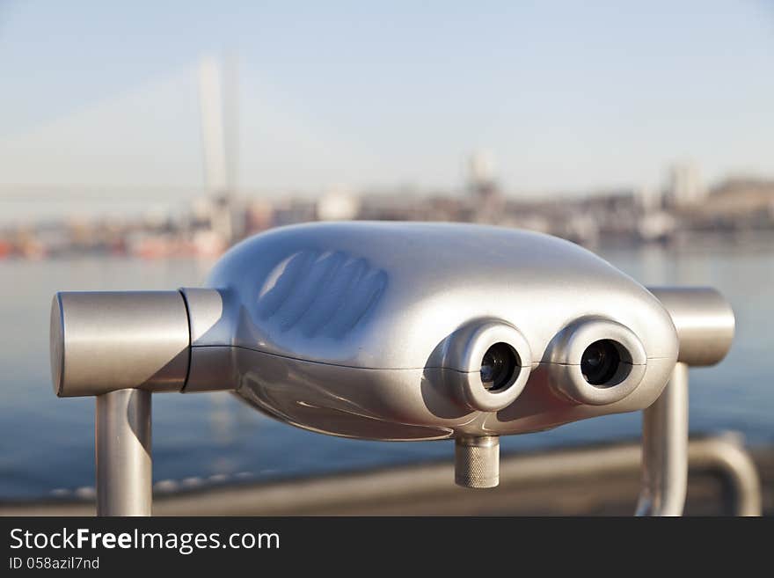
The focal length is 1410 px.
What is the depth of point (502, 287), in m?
0.909
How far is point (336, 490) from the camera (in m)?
1.533
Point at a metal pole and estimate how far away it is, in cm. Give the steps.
Location: (665, 449)
Edges: (658, 514), (675, 364)
Apparent size = √((675 - 658)² + (514 - 364)²) = 151 px
Real size ≈ 12.6 cm
Depth = focal length · real size / apparent size = 1410 · 12.6 / 151 = 117.7 cm
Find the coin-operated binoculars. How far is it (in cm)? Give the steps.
Location: (394, 349)
Edges: (51, 349), (726, 344)
Apparent size = √((726 - 51)² + (349 - 344)²) = 675 px
Real size ≈ 44.9 cm
Depth = focal length · real size / apparent size = 1410 · 44.9 / 675 = 93.8 cm
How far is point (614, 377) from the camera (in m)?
0.926
